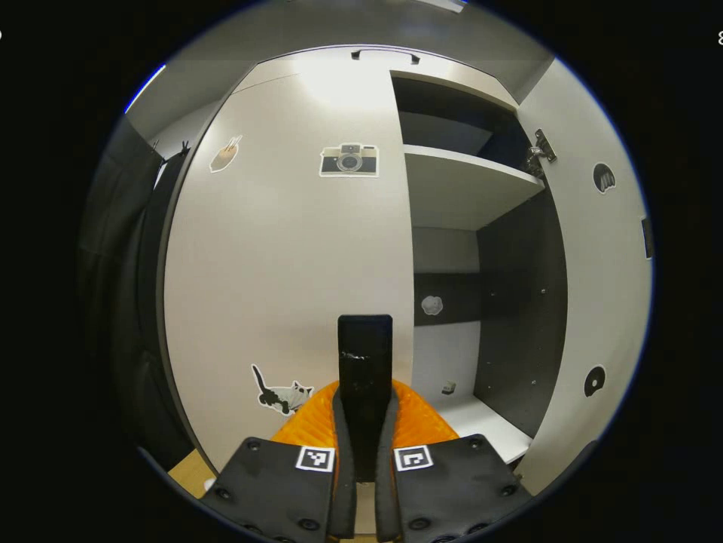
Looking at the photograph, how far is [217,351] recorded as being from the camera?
187 mm

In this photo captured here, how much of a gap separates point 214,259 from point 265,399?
15.8 centimetres

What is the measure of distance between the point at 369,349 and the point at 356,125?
9.40 inches

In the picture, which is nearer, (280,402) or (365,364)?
(365,364)

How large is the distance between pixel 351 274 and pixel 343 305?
0.093ft

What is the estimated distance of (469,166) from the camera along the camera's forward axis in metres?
0.250

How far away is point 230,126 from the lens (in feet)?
0.733

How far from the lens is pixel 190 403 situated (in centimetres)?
18.1

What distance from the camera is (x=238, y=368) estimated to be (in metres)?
0.185

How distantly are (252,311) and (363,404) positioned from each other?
12.8 centimetres

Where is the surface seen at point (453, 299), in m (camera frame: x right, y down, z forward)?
(0.177, 0.059, 0.434)

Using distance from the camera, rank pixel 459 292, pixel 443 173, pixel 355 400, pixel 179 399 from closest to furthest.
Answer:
pixel 355 400
pixel 179 399
pixel 443 173
pixel 459 292

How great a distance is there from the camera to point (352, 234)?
19.4 cm

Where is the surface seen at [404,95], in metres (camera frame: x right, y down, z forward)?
(0.066, -0.307, 0.270)

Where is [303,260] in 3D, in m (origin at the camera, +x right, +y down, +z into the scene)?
(-0.047, -0.010, 0.193)

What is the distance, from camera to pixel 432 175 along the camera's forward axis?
279 millimetres

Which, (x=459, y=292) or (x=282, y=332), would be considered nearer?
(x=282, y=332)

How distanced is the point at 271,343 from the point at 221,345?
0.181 feet

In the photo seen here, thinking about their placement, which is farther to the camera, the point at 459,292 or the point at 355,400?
the point at 459,292

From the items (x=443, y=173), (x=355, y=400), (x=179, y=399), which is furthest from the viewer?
(x=443, y=173)

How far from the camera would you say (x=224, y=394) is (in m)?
0.183

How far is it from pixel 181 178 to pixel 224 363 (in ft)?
0.819

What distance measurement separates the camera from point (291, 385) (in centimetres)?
18.2
